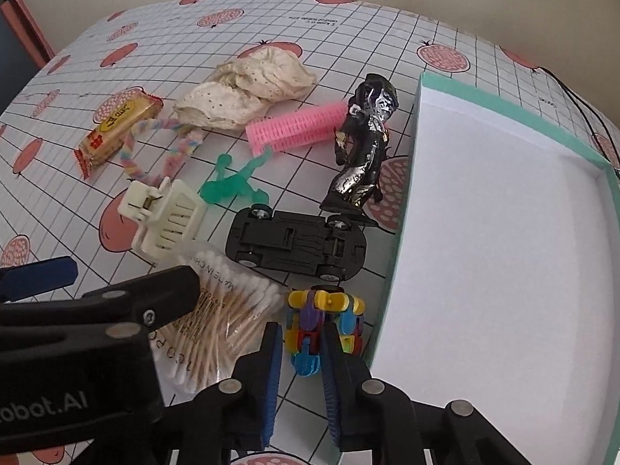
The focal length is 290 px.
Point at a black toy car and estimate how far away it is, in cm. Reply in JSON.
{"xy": [297, 245], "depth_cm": 15.6}
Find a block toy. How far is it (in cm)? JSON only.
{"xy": [312, 312], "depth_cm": 12.9}
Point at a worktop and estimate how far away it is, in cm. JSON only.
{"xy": [392, 38], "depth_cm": 26.9}
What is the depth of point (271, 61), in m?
0.213
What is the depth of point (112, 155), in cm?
23.1
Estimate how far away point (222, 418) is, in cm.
6.4
